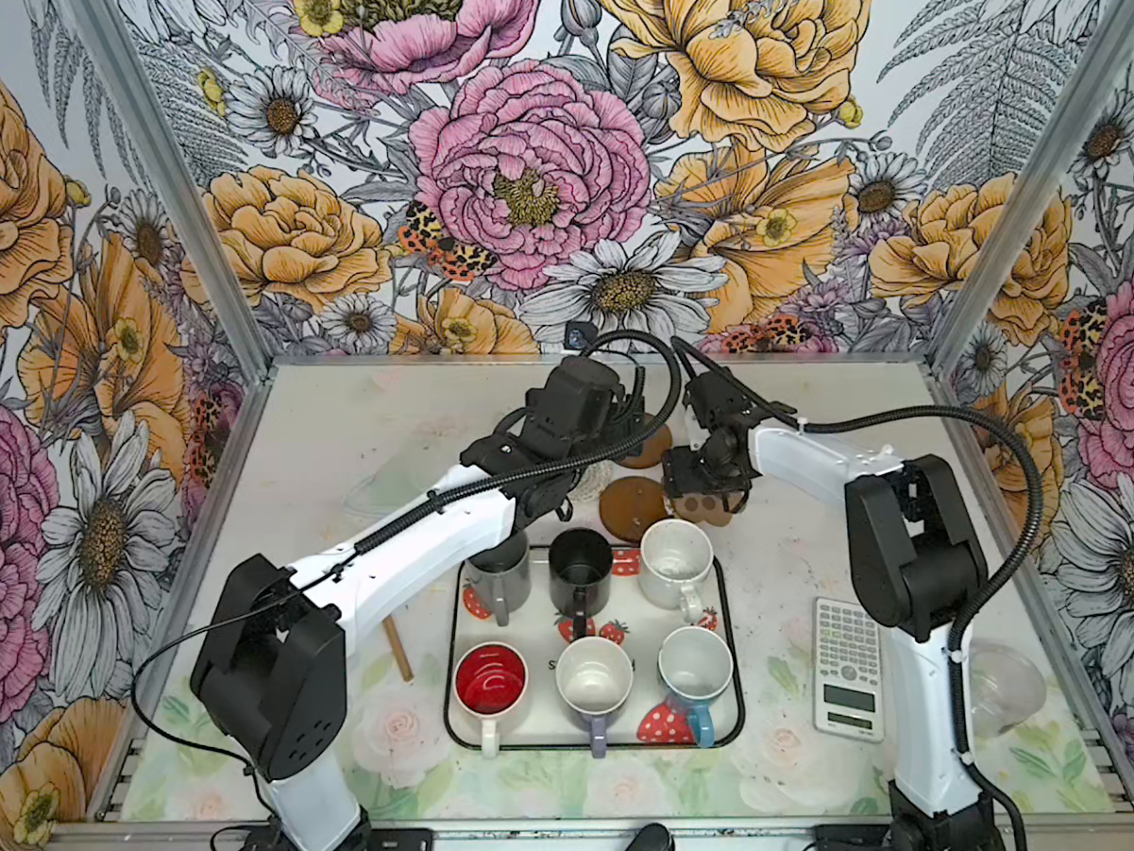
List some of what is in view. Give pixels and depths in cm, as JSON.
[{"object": "white mug purple handle", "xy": [593, 675], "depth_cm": 87.8}, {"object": "black stapler", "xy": [652, 850], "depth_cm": 70.9}, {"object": "white mug blue handle", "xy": [692, 661], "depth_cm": 86.6}, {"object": "red inside white mug", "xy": [490, 679], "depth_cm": 86.0}, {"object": "white strawberry tray", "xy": [631, 669], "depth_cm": 80.3}]
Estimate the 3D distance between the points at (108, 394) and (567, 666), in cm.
64.9
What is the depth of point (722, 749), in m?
0.829
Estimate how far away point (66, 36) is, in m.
0.814
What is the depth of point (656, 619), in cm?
92.8
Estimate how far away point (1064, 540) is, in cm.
98.4
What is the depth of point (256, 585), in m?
0.469
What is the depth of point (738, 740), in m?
0.833
